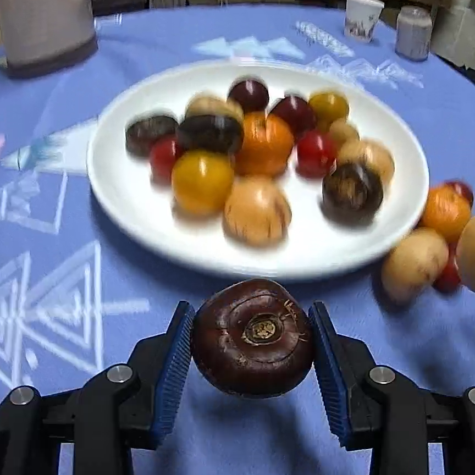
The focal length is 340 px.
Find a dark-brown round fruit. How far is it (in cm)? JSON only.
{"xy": [252, 345], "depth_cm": 10.2}
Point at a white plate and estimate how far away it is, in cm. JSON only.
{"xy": [319, 248], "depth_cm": 20.7}
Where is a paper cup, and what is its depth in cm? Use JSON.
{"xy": [362, 10], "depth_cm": 49.2}
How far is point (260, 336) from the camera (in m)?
0.105
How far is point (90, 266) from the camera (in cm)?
19.3
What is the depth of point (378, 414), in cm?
6.6
